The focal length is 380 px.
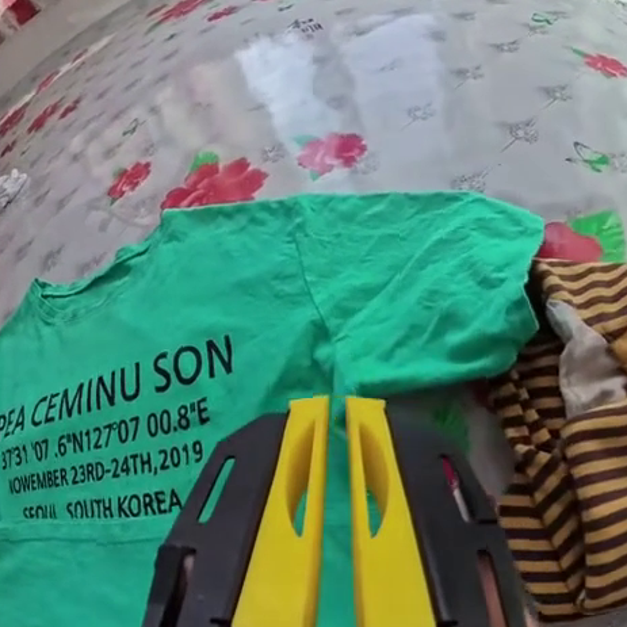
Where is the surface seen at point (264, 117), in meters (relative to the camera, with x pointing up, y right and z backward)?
(0.276, -0.066, -0.509)

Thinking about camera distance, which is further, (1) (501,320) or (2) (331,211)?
(2) (331,211)

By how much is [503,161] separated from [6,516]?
0.695 m

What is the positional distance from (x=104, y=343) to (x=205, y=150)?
0.292 meters

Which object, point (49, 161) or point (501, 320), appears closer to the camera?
point (501, 320)

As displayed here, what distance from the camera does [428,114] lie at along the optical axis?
0.431 meters

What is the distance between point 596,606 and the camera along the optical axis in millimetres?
128

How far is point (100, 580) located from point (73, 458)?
130 millimetres

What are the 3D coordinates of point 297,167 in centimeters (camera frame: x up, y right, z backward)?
(17.0, -1.9, -43.7)

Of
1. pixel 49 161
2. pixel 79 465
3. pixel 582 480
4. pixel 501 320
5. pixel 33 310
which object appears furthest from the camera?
pixel 49 161

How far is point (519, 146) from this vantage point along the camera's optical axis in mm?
376

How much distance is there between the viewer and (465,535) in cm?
6.5

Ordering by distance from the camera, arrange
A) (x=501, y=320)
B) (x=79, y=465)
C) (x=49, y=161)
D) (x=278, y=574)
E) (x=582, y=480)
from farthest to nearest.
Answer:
1. (x=49, y=161)
2. (x=79, y=465)
3. (x=501, y=320)
4. (x=582, y=480)
5. (x=278, y=574)

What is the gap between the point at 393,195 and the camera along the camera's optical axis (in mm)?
376

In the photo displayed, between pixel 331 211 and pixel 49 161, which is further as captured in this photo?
pixel 49 161

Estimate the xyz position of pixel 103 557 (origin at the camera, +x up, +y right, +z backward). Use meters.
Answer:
(-0.214, -0.202, -0.272)

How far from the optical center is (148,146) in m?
0.568

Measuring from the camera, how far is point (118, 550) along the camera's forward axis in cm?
27.1

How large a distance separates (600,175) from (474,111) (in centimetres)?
16.2

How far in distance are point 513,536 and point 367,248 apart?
10.50 inches

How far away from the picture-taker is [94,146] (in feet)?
2.127

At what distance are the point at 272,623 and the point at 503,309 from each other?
215mm

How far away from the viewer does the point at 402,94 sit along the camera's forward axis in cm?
46.2
